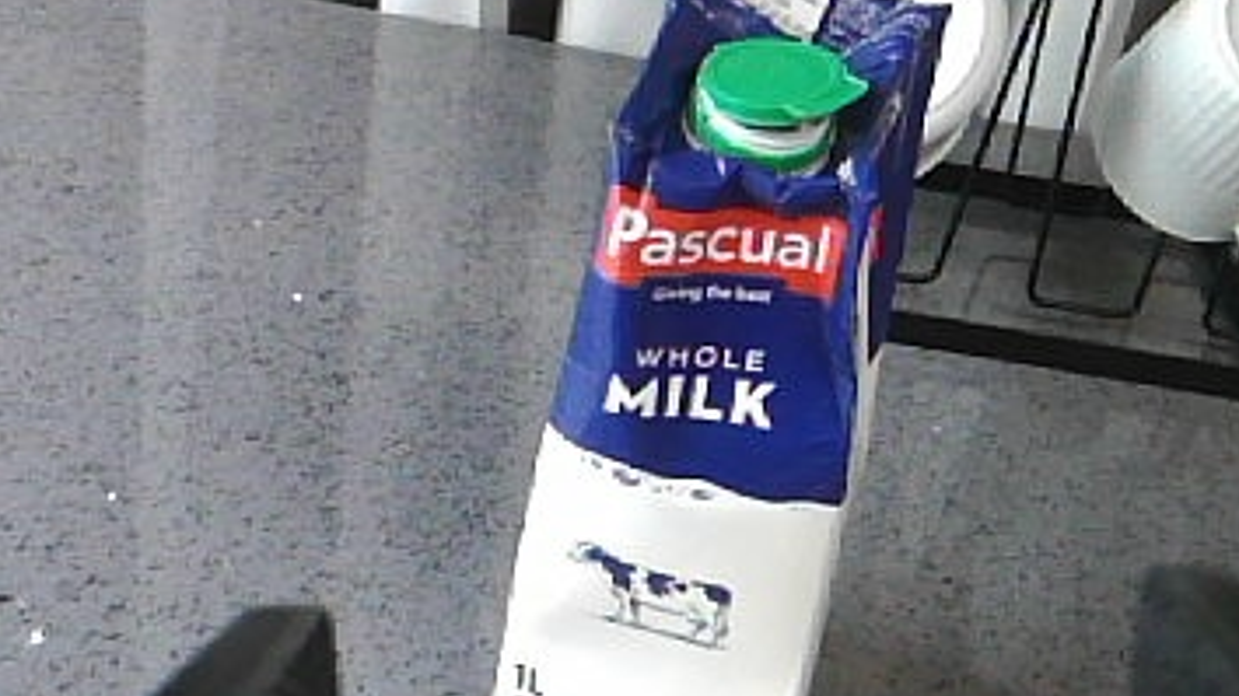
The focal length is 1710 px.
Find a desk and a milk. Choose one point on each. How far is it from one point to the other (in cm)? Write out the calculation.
Desk: at (75, 309), depth ≈ 56.3 cm
Milk: at (701, 431), depth ≈ 36.5 cm
Difference in the image plane ≈ 21.4 cm
Depth difference = 56.3 - 36.5 = 19.8 cm
Straight-line distance = √(difference in the image plane² + depth difference²) = √(21.4² + 19.8²) = 29.2 cm
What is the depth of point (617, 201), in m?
0.340
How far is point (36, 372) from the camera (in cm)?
53.3
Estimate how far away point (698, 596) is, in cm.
38.9
